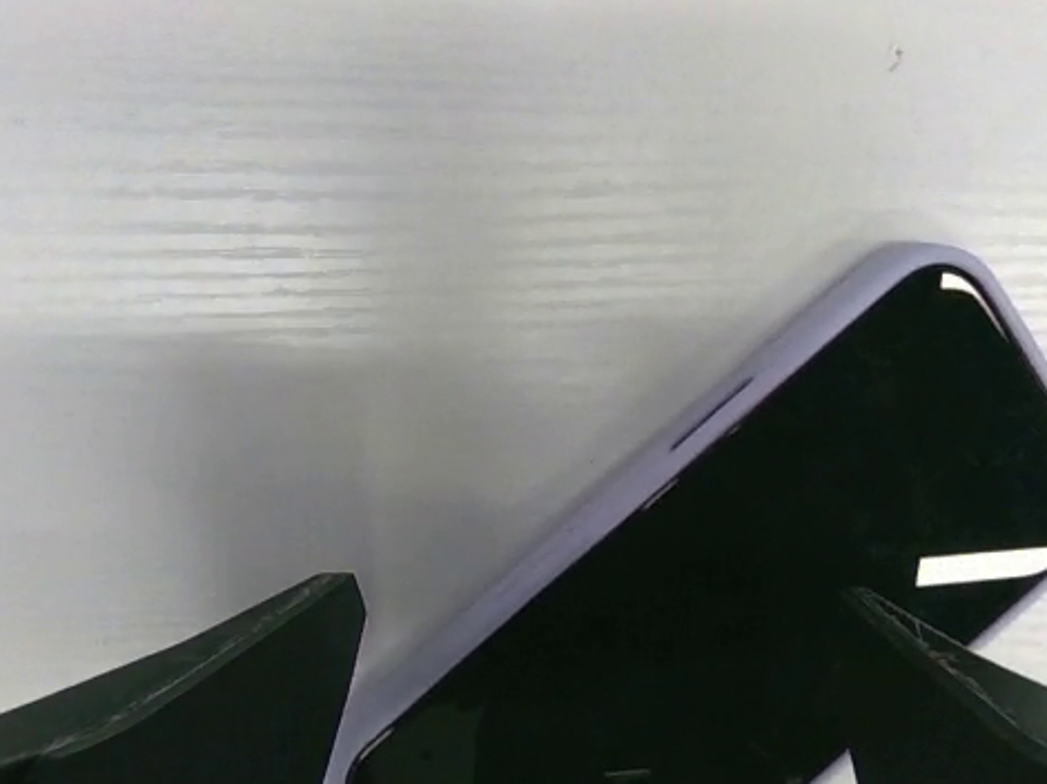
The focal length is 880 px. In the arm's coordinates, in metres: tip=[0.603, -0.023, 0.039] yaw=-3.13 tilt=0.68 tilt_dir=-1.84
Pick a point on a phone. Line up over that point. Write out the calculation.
Phone: at (736, 624)
Spot straight below the gripper: (587, 590)
Error right in the image ≈ 0.028 m
Error up in the image ≈ -0.008 m
Image right, in the arm's axes = (cos(yaw), sin(yaw)) = (cos(-3.13), sin(-3.13)) = (-1.000, -0.012)
Image up, in the arm's axes = (-sin(yaw), cos(yaw)) = (0.012, -1.000)
Move = error right × image right + error up × image up = 0.028 × (-1.000, -0.012) + (-0.008) × (0.012, -1.000) = (-0.028, 0.008) m
New position = tip + move = (0.603, -0.023) + (-0.028, 0.008) = (0.575, -0.015) m
Length of the move = √((-0.028)² + 0.008²) = 0.029 m
Lined up already (within 0.02 m)? 0.029 ≥ 0.02, so no
